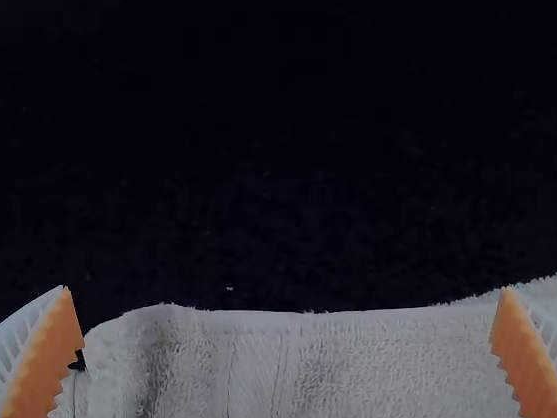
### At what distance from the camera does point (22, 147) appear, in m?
Roughly 0.245 m

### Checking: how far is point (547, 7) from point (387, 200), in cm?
Roughly 20.0 cm

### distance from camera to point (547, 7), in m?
Roughly 0.297 m

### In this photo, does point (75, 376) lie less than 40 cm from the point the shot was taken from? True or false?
True

